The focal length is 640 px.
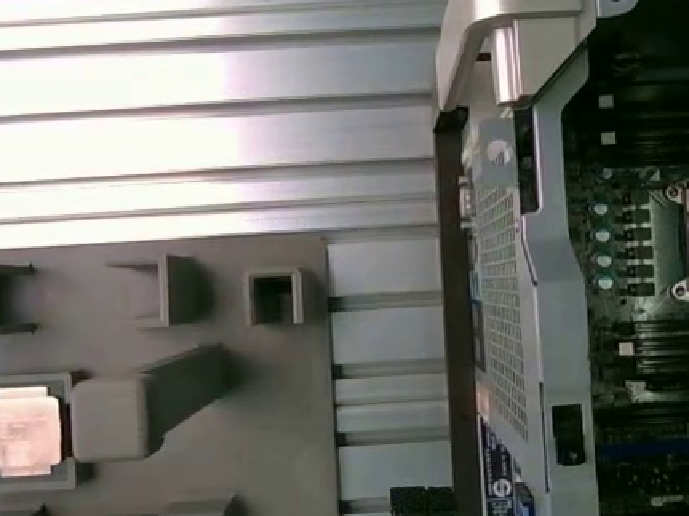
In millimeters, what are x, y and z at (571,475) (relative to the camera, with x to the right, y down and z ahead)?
(73, 70, 198)

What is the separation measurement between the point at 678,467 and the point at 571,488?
0.471ft

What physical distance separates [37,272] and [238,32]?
0.605ft

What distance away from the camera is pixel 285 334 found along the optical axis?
37.1 cm

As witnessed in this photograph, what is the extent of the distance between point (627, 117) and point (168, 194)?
0.268 meters

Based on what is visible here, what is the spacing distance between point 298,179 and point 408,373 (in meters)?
0.131

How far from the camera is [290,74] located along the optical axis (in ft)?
1.252

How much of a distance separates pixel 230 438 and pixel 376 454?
85mm

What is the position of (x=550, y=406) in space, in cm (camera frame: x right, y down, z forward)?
(6.6, 4.8, 20.0)

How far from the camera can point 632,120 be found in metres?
0.345

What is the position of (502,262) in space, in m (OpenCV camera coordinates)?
(0.064, 0.002, 0.252)

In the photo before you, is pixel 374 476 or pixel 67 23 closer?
pixel 374 476

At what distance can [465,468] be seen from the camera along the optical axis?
13.79 inches

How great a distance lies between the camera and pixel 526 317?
21.2cm

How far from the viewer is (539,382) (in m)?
0.202

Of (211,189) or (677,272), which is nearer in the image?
(677,272)

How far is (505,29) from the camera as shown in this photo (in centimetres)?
21.2

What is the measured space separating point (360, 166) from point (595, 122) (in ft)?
0.442

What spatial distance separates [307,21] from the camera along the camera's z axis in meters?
0.383

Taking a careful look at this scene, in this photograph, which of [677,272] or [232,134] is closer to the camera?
[677,272]

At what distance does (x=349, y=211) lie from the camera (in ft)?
1.235
